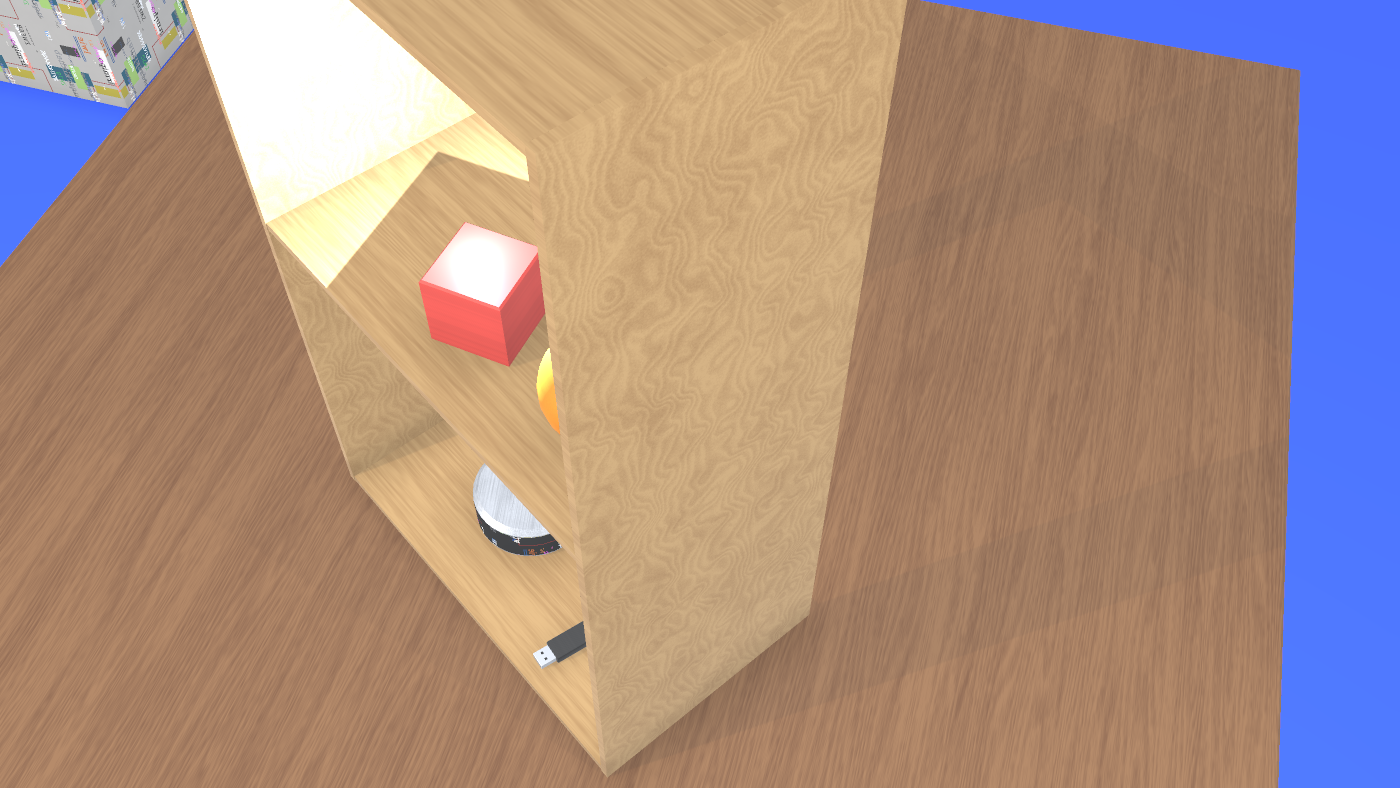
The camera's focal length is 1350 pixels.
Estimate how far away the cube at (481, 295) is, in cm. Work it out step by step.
Actual span ≈ 6.8 cm
Edge pixels: (462, 349), (504, 235)
Span in pixels = √((504 - 462)² + (349 - 235)²) = 121 px
Depth = focal length · actual span / span in pixels = 1350 · 6.8 / 121 = 75.9 cm
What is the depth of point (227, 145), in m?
1.27
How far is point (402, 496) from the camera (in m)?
1.03
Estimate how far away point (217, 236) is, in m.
1.20
